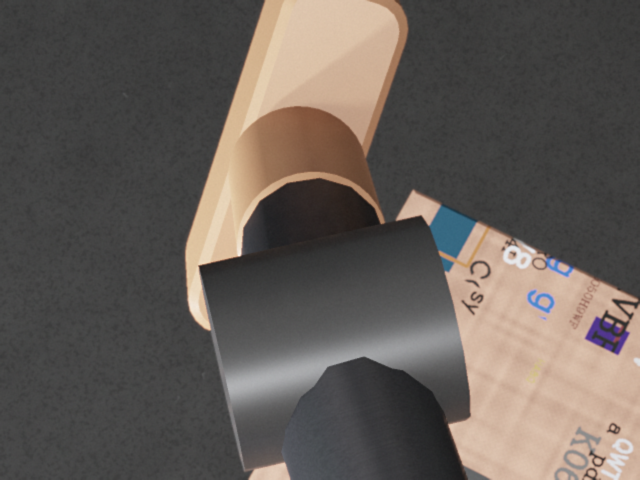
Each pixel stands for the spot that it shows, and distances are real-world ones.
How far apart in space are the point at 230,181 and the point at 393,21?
6.8 cm

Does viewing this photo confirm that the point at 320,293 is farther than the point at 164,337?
No

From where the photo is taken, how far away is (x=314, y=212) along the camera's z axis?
0.62 metres

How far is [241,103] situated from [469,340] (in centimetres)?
36.4

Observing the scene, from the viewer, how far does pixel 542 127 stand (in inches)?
73.22

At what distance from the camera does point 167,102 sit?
187.4 cm

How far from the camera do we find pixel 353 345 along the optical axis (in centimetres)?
56.7

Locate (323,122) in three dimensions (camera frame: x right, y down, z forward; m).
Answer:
(0.001, -0.034, 0.701)

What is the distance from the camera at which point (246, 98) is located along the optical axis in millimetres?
730

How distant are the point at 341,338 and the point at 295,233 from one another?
0.05m

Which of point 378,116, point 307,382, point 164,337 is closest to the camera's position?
point 307,382

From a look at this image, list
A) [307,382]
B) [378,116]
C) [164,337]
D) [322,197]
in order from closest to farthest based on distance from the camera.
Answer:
[307,382] → [322,197] → [378,116] → [164,337]

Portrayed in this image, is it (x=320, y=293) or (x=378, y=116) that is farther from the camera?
(x=378, y=116)

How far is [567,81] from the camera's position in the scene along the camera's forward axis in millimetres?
1875

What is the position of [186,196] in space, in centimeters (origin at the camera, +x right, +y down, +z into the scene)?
(-10.3, -3.4, 184.3)

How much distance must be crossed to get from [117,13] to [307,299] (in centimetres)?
135.8

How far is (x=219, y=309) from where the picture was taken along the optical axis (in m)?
0.57

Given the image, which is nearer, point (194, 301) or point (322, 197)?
point (322, 197)

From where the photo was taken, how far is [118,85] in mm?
1880

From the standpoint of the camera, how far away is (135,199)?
1843 millimetres

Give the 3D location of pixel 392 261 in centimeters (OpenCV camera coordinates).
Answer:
(1.7, 0.5, 57.4)

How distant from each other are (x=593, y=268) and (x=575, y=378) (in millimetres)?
749

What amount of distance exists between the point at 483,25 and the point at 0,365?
0.47 meters
